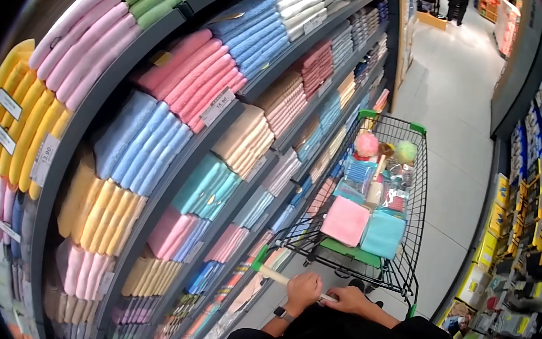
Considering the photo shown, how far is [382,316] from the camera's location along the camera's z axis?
35.4 centimetres

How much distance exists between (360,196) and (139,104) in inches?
37.14

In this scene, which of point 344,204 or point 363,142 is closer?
point 344,204

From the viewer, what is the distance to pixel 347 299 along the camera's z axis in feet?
1.394

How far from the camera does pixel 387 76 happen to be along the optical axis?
137.0cm

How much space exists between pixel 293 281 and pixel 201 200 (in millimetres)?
356

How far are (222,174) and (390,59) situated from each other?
1547 millimetres

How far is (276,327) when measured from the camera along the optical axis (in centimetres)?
41.6

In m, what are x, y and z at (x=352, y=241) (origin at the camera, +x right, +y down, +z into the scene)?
(0.355, 0.309, 0.799)

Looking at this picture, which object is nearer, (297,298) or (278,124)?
(297,298)

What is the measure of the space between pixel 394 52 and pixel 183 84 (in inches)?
62.28

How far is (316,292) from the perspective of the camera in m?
0.477

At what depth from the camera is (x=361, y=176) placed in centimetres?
94.1

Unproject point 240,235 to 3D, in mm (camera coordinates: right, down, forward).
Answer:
(-141, 293, 874)

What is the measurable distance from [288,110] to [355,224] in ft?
1.824

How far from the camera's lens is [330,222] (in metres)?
0.860

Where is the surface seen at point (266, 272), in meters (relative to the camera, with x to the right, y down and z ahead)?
(-0.017, 0.315, 0.570)

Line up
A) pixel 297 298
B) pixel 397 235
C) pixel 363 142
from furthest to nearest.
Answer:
1. pixel 363 142
2. pixel 397 235
3. pixel 297 298

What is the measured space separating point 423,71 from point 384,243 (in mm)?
2264

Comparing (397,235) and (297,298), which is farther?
(397,235)

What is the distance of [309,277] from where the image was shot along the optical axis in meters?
0.501

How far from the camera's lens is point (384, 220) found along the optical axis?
2.514ft

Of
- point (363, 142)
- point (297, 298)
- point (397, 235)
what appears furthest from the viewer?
point (363, 142)
